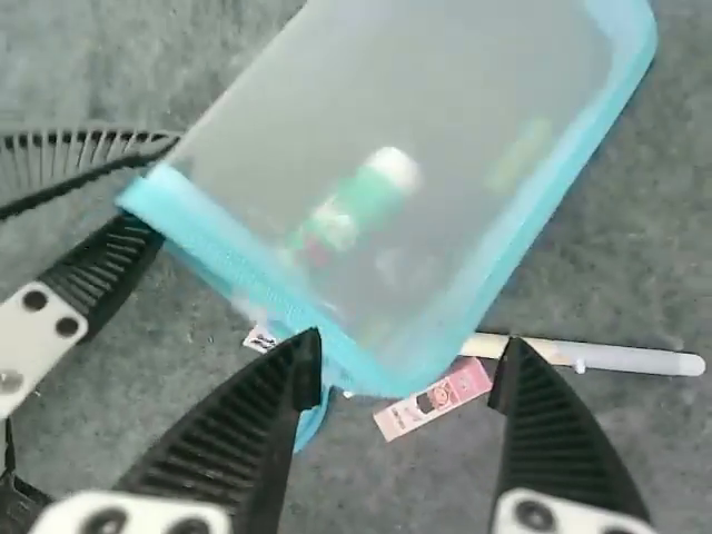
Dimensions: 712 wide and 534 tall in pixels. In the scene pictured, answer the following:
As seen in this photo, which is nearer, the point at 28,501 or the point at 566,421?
the point at 566,421

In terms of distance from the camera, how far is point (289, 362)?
0.116 metres

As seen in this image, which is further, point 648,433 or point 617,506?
point 648,433

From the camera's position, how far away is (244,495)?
80 millimetres

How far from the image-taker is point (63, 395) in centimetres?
25.2

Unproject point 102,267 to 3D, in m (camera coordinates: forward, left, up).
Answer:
(0.154, 0.081, 0.000)

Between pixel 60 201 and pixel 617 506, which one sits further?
pixel 60 201

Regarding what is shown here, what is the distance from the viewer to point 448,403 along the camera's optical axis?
0.803 ft

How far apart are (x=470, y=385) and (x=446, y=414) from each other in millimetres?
27

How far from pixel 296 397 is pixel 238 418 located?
0.019 metres

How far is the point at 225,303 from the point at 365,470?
11.4 centimetres

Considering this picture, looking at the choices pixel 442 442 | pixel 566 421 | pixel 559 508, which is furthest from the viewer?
pixel 442 442

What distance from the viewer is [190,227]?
0.524 feet

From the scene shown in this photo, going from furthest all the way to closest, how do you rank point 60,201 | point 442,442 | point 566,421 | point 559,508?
point 442,442 > point 60,201 > point 566,421 > point 559,508

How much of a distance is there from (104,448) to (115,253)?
0.495 feet

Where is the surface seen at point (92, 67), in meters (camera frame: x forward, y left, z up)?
(0.230, 0.126, 0.092)

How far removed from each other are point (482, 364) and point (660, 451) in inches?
4.32

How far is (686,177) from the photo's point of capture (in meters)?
0.249

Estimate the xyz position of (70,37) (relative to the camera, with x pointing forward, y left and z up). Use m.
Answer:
(0.228, 0.135, 0.105)

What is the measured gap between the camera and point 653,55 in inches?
9.36

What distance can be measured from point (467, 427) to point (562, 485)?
189 millimetres

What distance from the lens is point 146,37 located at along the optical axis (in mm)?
229

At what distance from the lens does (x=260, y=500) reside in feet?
0.275
